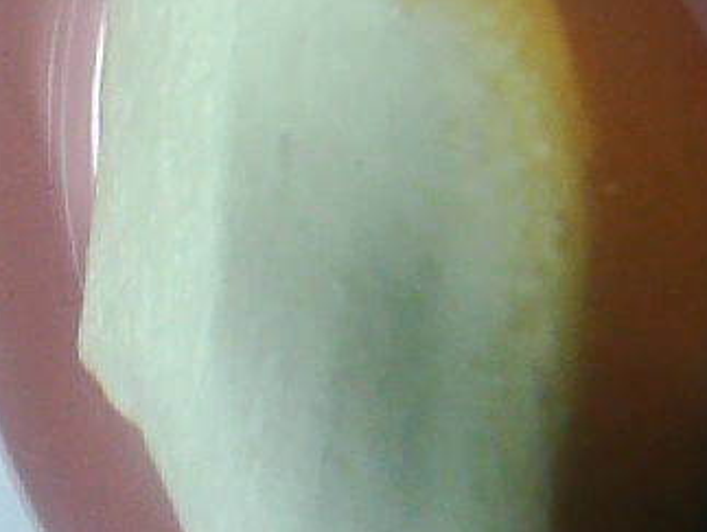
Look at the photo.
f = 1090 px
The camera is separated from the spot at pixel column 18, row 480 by 21.6 centimetres.
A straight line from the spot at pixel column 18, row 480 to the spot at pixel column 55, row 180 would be 6.0 centimetres long.
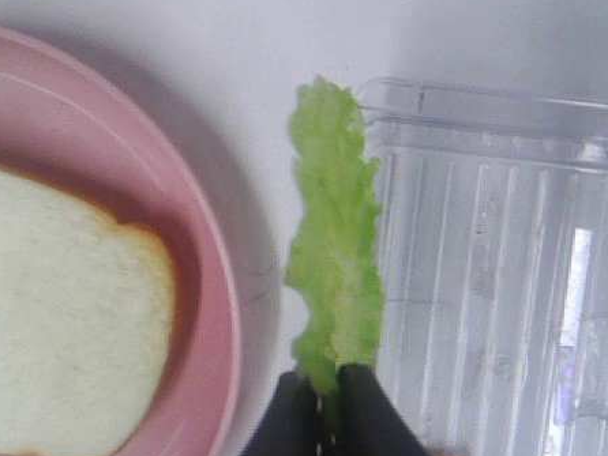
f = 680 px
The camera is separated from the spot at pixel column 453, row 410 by 26.4 centimetres.
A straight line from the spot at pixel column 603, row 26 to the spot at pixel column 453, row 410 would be 15.3 centimetres long.
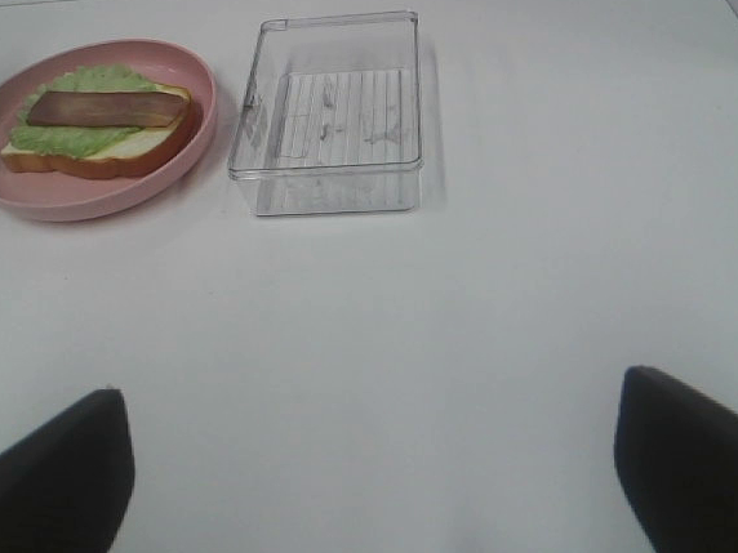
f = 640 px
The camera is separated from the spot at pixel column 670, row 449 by 10.3 centimetres.
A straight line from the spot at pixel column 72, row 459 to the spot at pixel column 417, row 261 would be 34.0 centimetres long.
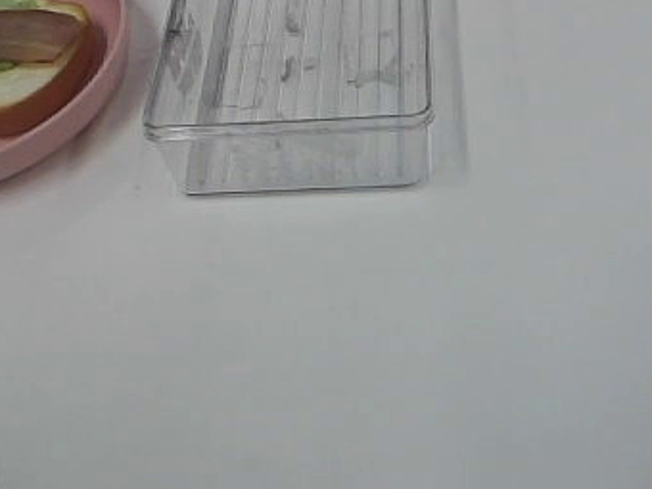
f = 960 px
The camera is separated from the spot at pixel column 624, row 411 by 36.8 centimetres.
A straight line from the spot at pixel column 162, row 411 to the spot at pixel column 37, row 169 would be 16.7 centimetres long.
